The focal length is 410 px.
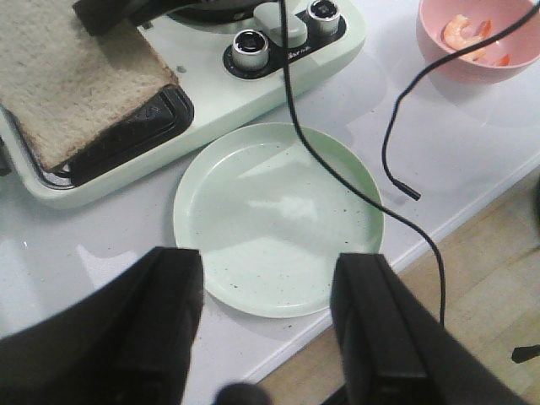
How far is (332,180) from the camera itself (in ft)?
1.30

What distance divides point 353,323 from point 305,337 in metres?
0.26

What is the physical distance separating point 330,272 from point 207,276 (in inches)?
4.09

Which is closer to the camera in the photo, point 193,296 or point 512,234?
point 193,296

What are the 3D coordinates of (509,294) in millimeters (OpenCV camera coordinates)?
(654, 302, 1144)

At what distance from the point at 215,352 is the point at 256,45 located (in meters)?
0.26

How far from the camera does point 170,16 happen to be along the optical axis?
412 mm

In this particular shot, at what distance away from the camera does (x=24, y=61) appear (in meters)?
0.26

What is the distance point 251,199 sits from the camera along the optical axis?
15.08 inches

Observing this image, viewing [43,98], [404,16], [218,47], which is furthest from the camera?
[404,16]

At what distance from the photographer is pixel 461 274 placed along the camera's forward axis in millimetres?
1164

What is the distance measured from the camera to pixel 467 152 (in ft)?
1.39

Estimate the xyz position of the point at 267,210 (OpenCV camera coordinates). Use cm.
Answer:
(-0.3, 2.5, 37.8)

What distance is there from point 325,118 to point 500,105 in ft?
0.63

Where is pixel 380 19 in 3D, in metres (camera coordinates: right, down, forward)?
(0.134, -0.200, 0.509)

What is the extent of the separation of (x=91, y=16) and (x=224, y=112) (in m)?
0.14

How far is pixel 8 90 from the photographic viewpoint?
0.26 metres

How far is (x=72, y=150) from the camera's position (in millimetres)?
266

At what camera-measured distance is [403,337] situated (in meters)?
0.08

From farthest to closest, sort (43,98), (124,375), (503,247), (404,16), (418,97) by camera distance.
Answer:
1. (503,247)
2. (404,16)
3. (418,97)
4. (43,98)
5. (124,375)

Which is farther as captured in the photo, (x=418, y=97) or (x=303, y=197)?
(x=418, y=97)

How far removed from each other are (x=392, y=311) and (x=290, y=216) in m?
0.29

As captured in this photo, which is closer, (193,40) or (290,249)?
(290,249)
